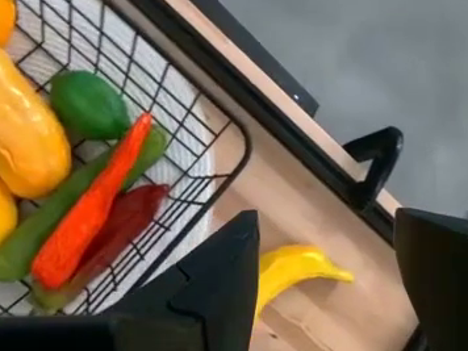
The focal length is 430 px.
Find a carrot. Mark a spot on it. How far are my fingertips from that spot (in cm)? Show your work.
Where the fingertips would meet: pixel (331, 227), depth ≈ 10.9 cm
Carrot: pixel (97, 201), depth ≈ 32.9 cm
Forward = object depth − fingertip depth = 32.9 − 10.9 = 22.0 cm
Right of the fingertips ≈ -15.9 cm
Down from the fingertips ≈ 1.8 cm
Distance = √(forward² + right² + down²) = √(22.0² + (-15.9)² + 1.8²) = 27.2 cm
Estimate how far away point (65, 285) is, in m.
0.32
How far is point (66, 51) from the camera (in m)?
0.39
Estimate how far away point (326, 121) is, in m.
1.45
